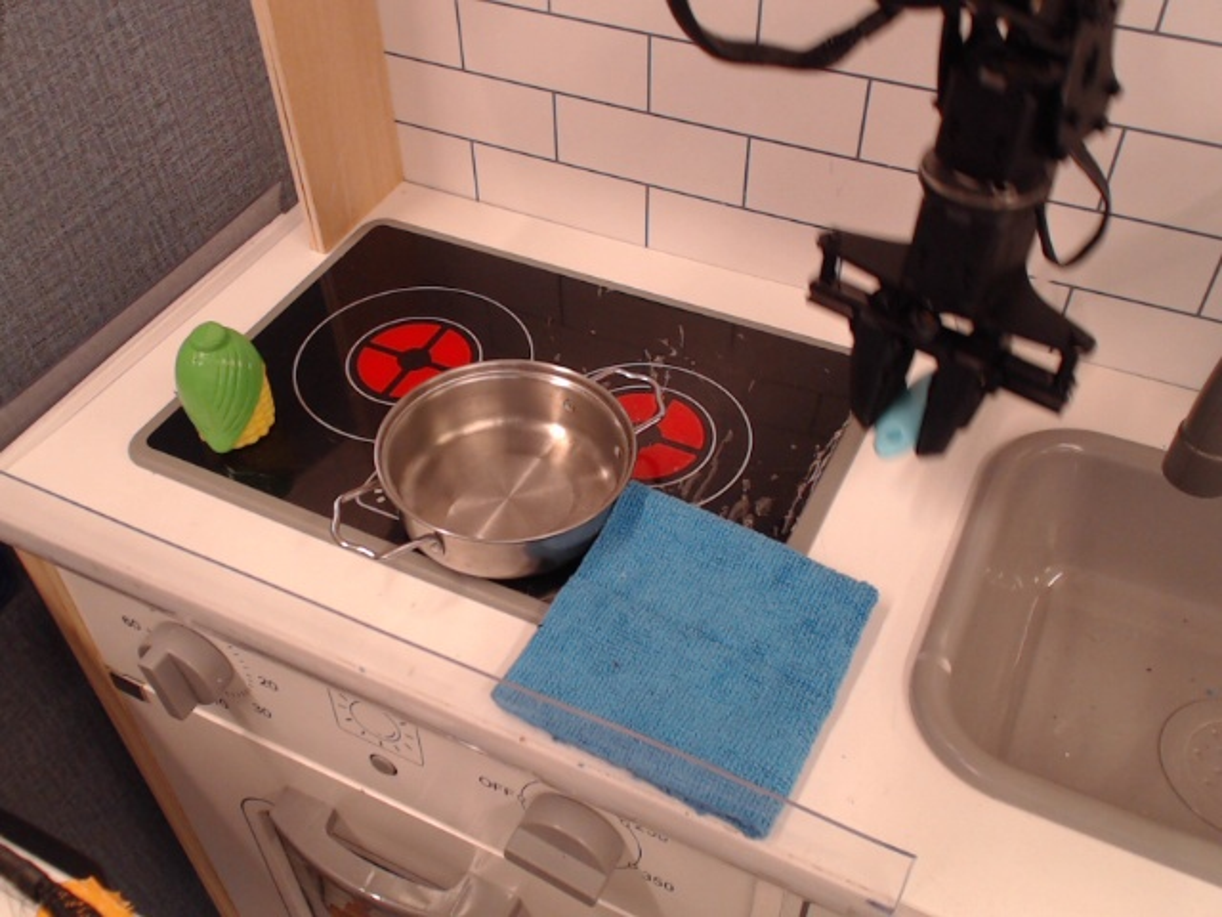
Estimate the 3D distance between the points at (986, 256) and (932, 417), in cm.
6.7
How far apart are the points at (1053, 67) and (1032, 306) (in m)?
0.08
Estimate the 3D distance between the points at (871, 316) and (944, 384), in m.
0.04
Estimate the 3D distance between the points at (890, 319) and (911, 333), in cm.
0.9
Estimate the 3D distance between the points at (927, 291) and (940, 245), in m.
0.02
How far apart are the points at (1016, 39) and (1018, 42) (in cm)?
0.3
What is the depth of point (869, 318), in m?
0.41
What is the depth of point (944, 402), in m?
0.41
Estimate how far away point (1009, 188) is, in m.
0.36
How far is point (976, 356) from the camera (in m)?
0.40
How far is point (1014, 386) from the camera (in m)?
0.40
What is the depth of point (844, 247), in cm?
41.8
